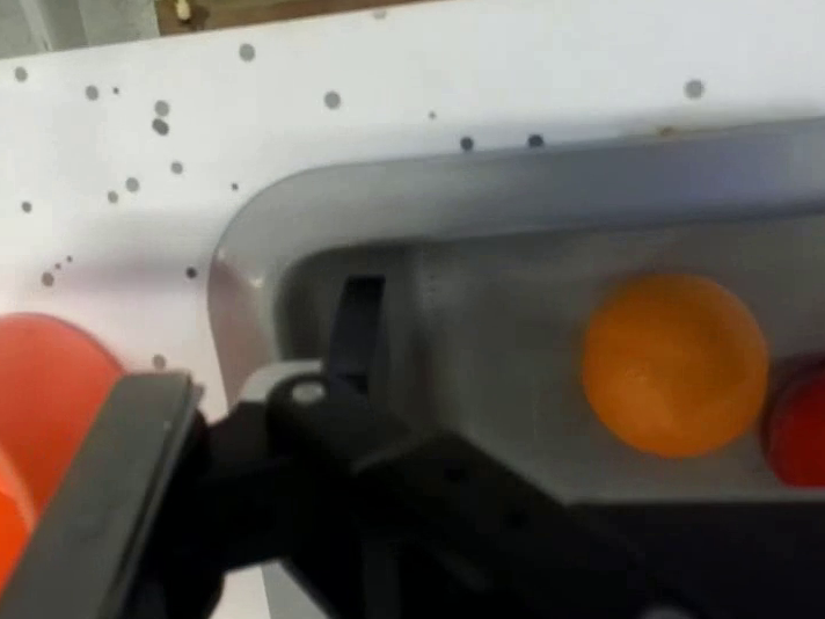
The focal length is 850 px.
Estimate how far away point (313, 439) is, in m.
0.104
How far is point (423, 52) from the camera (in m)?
0.150
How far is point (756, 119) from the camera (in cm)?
13.8
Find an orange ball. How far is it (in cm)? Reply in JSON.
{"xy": [677, 343], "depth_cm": 16.1}
